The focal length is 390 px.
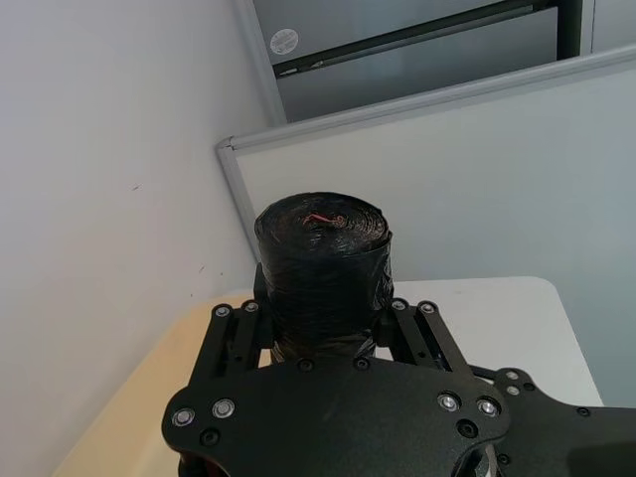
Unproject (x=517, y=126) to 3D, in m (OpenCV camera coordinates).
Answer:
(0.292, -0.171, 0.573)

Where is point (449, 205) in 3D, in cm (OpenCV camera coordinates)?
(21.8, -6.3, 65.3)

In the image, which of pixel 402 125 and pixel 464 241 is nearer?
pixel 402 125

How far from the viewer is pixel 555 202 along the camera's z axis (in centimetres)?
61.7

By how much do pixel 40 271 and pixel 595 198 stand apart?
746 millimetres

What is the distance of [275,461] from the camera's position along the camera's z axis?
87 millimetres

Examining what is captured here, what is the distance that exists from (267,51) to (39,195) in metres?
0.575

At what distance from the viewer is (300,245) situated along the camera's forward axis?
0.136 meters

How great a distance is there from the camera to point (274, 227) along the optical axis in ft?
0.469

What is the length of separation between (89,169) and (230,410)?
1.458 ft

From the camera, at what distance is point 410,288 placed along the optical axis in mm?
554

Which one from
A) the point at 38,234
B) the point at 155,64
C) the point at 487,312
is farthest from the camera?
the point at 155,64

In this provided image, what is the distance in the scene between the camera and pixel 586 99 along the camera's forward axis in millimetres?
540

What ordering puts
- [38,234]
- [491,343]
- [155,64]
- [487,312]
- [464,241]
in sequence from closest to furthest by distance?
[38,234] < [491,343] < [487,312] < [155,64] < [464,241]

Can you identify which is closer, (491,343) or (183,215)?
(491,343)

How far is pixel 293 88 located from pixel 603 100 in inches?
21.77

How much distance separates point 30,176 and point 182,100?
285 mm

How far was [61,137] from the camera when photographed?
42.0cm

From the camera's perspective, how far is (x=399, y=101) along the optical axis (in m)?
0.589

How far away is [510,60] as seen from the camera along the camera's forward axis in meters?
0.731

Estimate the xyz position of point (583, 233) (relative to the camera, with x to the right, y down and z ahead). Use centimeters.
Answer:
(43.2, -1.6, 63.3)

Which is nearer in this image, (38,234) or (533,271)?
(38,234)

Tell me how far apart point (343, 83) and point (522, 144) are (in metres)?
0.385
